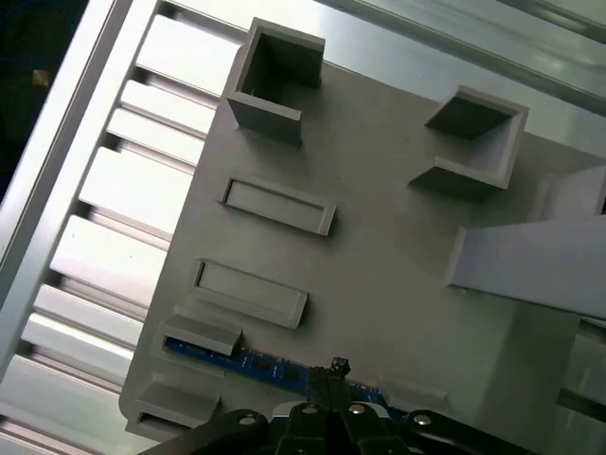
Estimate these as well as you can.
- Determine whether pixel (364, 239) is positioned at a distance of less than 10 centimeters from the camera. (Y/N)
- N.
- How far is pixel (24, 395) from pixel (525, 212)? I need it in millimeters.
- 283 millimeters.
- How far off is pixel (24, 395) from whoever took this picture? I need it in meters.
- 0.196 meters.
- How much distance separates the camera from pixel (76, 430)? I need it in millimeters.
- 195 millimeters.
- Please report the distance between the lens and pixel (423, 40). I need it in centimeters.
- 20.7 centimeters.
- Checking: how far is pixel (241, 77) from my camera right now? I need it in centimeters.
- 16.0 centimeters.
